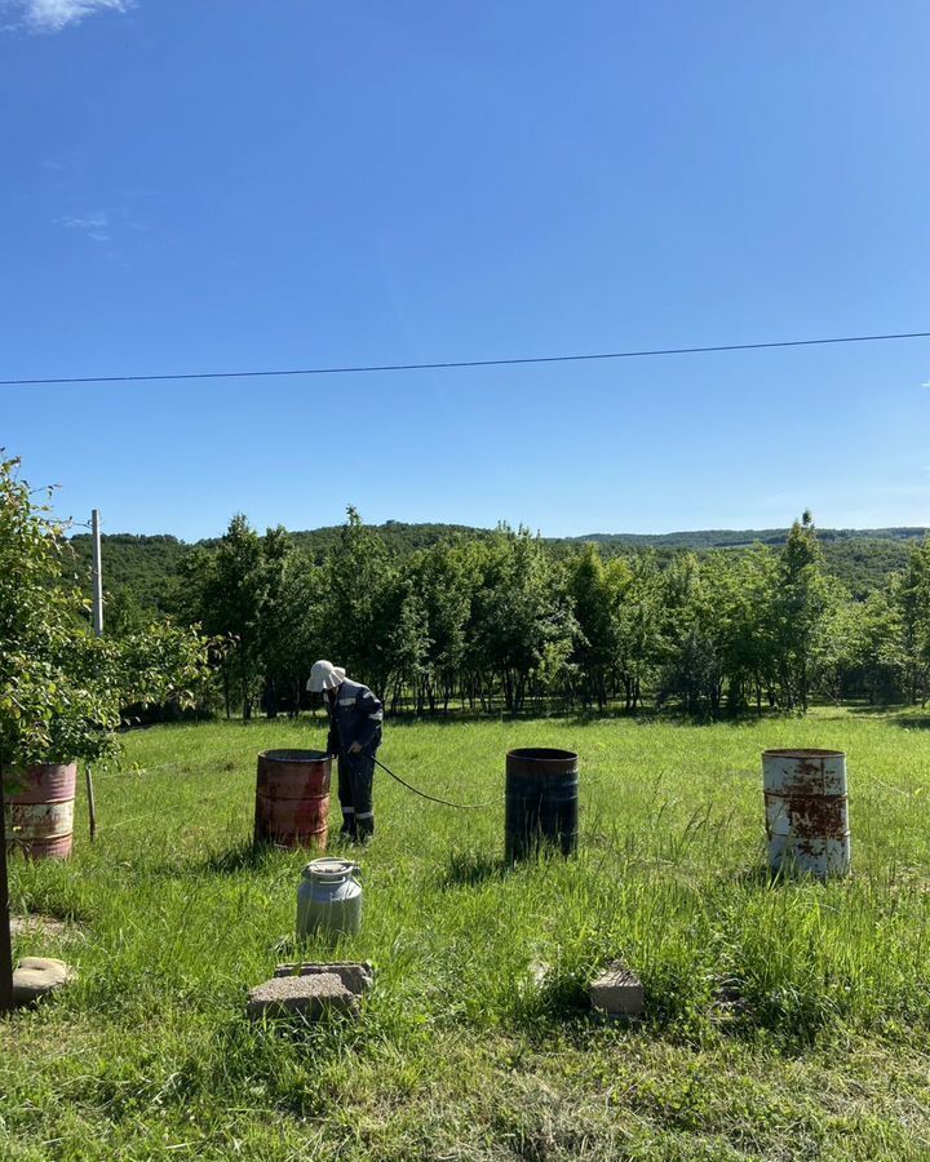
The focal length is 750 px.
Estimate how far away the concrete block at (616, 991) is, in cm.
356.2
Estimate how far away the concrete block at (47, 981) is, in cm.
384.1
